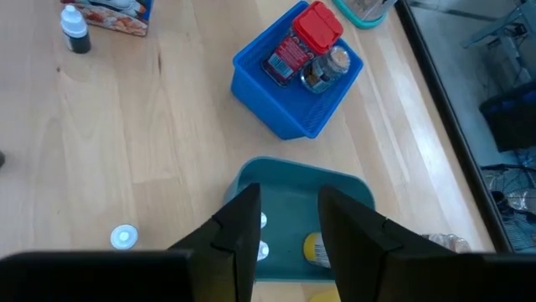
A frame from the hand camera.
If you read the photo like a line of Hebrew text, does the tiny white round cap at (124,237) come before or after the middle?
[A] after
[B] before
[A]
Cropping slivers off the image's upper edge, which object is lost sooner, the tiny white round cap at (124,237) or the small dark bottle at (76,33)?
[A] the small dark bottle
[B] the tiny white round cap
[A]
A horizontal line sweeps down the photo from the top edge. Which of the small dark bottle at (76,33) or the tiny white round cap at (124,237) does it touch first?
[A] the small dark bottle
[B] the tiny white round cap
[A]
